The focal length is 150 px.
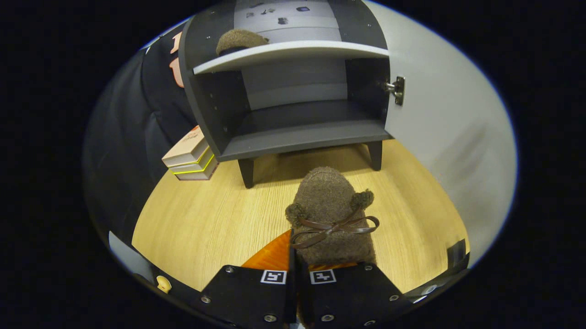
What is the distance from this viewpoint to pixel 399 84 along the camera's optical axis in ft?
0.263

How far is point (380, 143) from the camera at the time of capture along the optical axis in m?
0.150

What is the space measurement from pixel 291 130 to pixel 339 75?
18.4 cm

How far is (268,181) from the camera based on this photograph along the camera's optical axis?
18.2 cm

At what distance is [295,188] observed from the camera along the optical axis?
0.166m

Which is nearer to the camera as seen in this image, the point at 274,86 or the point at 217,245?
the point at 217,245

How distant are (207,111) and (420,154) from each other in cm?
18.1

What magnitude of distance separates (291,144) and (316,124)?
5.0 centimetres

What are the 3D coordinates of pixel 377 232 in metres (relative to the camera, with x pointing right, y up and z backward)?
(0.072, -0.064, -0.111)

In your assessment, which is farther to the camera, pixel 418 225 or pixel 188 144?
pixel 188 144

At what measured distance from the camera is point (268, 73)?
0.203m

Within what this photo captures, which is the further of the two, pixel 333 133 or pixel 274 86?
pixel 274 86

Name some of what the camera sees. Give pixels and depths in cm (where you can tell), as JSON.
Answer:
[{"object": "back panel", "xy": [279, 18]}, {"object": "books", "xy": [190, 155], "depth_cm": 16.6}, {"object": "cabinet", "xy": [208, 82], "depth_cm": 10.2}]

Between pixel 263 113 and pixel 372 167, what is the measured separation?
186 millimetres

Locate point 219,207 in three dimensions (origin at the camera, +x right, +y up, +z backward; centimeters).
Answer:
(-9.1, -5.0, -15.5)

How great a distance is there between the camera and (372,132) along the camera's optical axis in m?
0.130

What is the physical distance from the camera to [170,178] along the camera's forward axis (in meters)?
0.217

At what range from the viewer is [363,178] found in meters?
0.165
